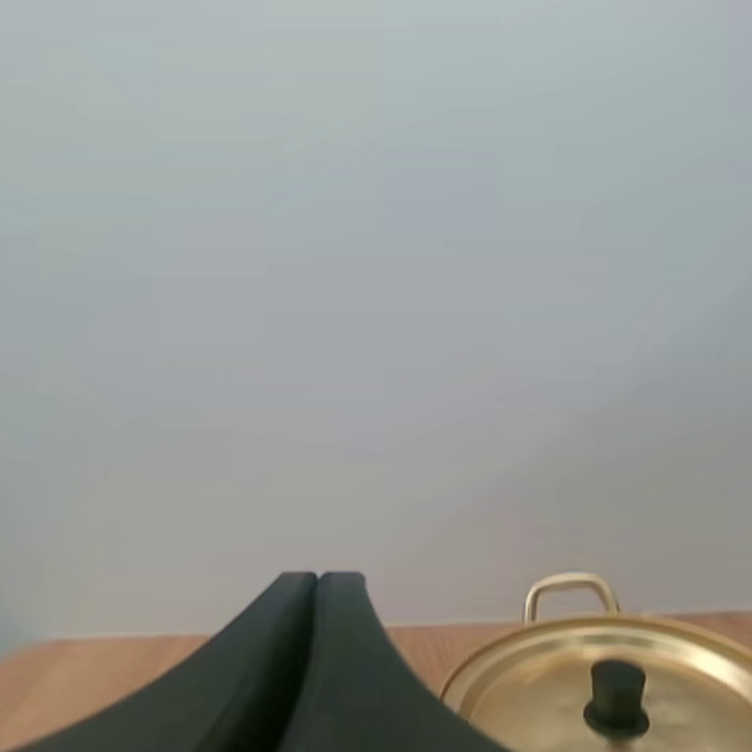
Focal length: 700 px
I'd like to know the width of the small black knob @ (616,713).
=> The real-world width of the small black knob @ (616,713) is close to 0.8 inches.
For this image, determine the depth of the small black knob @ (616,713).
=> Seen from the camera, the small black knob @ (616,713) lies at a depth of 11.5 inches.
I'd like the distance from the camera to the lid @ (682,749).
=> The z-distance from the camera to the lid @ (682,749) is 11.2 inches.
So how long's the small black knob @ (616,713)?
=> The longest measurement of the small black knob @ (616,713) is around 1.3 inches.
